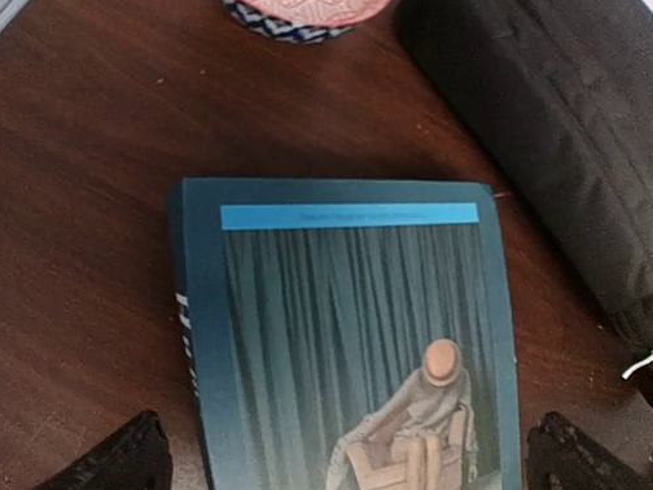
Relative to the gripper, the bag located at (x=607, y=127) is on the right.
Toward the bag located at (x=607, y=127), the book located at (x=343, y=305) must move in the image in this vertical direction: up.
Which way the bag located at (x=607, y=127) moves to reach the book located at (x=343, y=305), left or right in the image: left.
